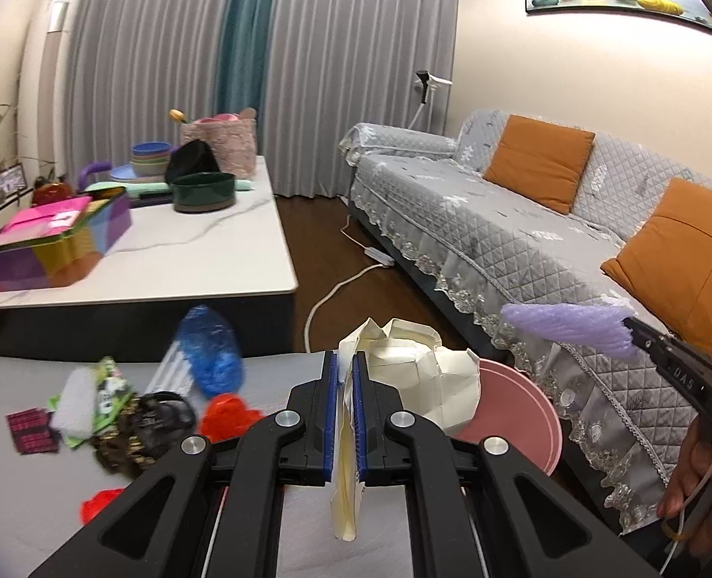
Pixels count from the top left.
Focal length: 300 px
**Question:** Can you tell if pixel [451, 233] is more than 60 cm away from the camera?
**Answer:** yes

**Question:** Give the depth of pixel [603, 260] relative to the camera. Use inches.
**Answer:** about 22.8 in

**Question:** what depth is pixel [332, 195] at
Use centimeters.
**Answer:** about 221.3 cm

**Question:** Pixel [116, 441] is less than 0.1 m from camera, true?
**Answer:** no

